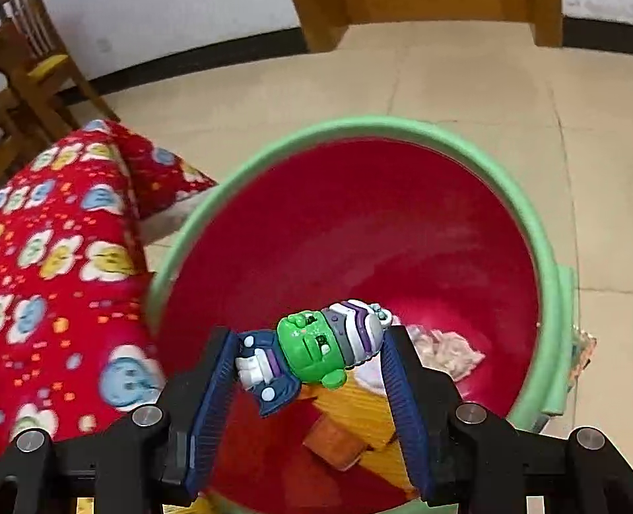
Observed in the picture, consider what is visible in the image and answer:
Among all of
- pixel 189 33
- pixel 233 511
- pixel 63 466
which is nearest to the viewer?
pixel 63 466

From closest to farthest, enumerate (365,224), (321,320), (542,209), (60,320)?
(321,320)
(60,320)
(365,224)
(542,209)

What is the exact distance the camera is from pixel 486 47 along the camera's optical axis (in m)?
1.207

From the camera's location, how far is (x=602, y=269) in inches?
26.26

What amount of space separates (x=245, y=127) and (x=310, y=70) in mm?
358

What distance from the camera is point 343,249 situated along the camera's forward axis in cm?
34.3

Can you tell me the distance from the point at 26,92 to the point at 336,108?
113.0cm

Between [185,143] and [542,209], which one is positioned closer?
[542,209]

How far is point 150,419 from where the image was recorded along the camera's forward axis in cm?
7.3

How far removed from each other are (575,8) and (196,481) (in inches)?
60.35

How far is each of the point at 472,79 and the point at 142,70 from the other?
1618 millimetres

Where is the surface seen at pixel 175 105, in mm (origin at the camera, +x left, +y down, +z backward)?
(607, -645, -1603)

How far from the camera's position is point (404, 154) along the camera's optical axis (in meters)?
0.245

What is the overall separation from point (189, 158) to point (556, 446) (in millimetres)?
1386

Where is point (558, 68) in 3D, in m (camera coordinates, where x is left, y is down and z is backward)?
(-0.786, -0.593, -1.046)

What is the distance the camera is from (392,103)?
1.158 meters

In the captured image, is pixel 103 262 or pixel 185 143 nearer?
pixel 103 262

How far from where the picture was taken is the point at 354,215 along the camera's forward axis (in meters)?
0.308

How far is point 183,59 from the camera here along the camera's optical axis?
1.706 m

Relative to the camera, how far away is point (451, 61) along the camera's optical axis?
3.966ft

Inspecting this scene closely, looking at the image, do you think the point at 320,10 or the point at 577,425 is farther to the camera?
the point at 320,10

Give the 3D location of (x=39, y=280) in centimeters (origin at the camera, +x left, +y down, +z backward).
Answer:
(18.7, 1.8, -23.1)

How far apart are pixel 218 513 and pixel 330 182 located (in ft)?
0.720
